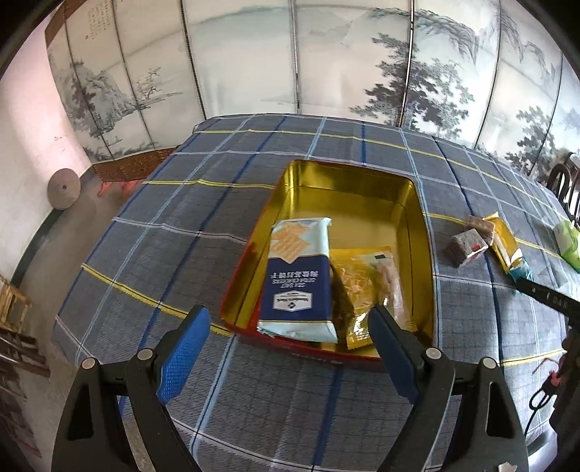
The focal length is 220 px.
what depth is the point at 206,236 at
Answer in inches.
11.0 inches
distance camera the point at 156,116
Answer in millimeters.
987 millimeters
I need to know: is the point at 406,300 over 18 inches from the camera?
no
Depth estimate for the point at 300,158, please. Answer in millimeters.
383 millimeters
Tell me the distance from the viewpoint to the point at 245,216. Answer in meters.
0.296 meters
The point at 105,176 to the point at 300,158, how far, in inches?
80.6 inches
